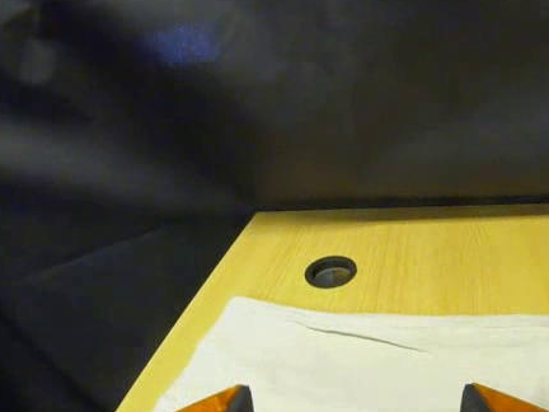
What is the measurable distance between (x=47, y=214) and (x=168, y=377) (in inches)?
15.81

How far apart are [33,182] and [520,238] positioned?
69.2cm

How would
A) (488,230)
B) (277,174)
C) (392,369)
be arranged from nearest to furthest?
1. (392,369)
2. (488,230)
3. (277,174)

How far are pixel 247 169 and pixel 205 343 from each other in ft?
0.954

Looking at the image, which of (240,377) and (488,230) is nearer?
(240,377)

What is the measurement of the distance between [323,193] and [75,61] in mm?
428

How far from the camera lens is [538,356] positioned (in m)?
0.246

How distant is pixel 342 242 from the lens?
49.6 cm

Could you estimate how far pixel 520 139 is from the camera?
0.406 meters

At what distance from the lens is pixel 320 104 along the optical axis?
0.478 m

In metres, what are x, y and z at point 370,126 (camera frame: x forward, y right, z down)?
(0.475, 0.114, -0.111)

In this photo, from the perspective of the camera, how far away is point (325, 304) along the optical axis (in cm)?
39.3

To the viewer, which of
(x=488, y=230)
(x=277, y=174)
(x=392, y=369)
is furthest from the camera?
(x=277, y=174)

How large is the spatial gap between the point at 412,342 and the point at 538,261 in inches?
7.20

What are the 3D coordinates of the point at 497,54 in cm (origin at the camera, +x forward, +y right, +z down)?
(35.6, 22.7, -18.9)

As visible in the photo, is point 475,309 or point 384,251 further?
point 384,251

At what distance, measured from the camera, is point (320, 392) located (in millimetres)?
288

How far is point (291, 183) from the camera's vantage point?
1.852 ft

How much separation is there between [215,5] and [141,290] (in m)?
0.501

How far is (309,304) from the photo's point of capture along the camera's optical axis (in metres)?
0.397

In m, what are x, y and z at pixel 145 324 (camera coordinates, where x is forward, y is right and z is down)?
(0.645, -0.227, 0.223)

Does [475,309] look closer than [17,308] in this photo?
Yes

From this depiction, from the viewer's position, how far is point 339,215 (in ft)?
1.823
